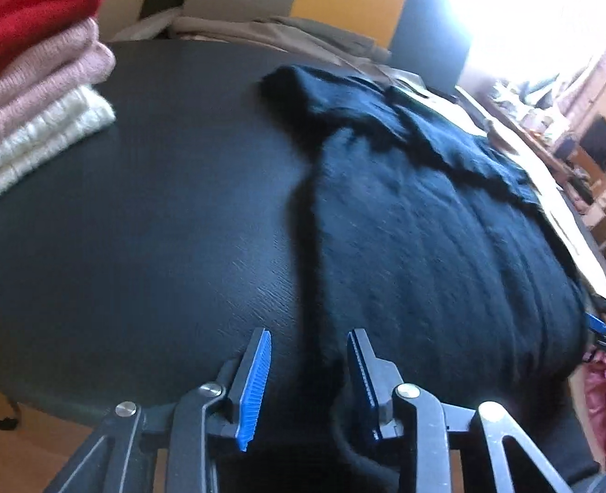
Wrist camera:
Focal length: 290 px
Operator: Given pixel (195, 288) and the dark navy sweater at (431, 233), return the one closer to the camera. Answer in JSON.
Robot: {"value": "pixel (195, 288)"}
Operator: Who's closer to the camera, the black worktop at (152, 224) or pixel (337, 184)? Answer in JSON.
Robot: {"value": "black worktop at (152, 224)"}
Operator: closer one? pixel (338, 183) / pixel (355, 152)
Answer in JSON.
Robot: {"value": "pixel (338, 183)"}
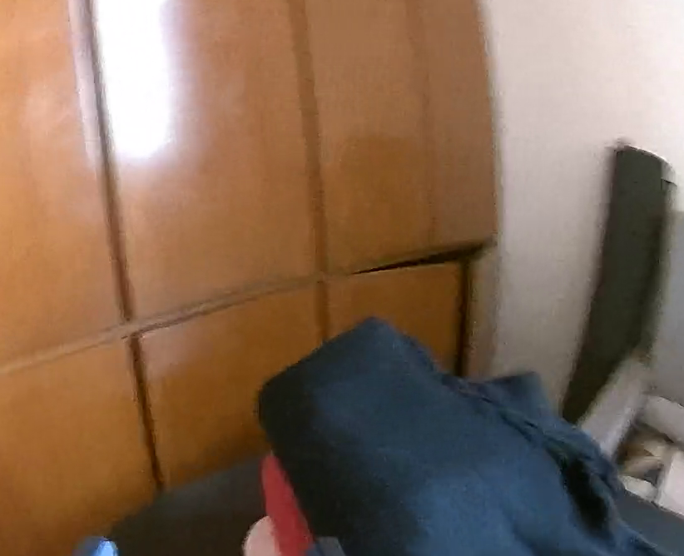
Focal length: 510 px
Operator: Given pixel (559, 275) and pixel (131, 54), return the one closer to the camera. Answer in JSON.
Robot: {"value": "pixel (131, 54)"}
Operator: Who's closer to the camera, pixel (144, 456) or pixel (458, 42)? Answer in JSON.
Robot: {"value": "pixel (144, 456)"}
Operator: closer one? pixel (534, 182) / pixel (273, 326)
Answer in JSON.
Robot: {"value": "pixel (273, 326)"}
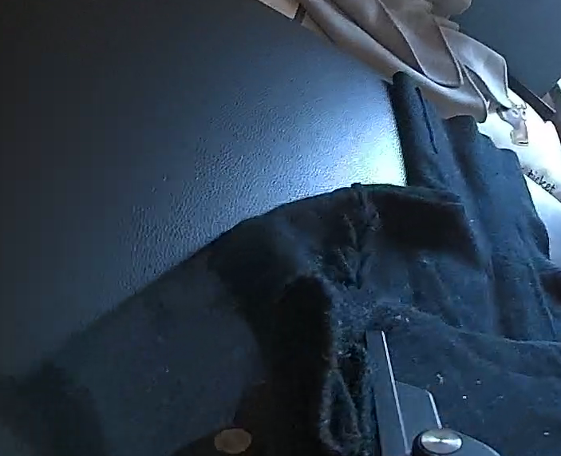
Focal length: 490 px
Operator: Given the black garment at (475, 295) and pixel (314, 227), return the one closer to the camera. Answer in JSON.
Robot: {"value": "pixel (314, 227)"}
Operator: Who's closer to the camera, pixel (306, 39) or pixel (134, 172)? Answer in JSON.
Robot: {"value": "pixel (134, 172)"}
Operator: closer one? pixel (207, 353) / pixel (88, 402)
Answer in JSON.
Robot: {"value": "pixel (88, 402)"}
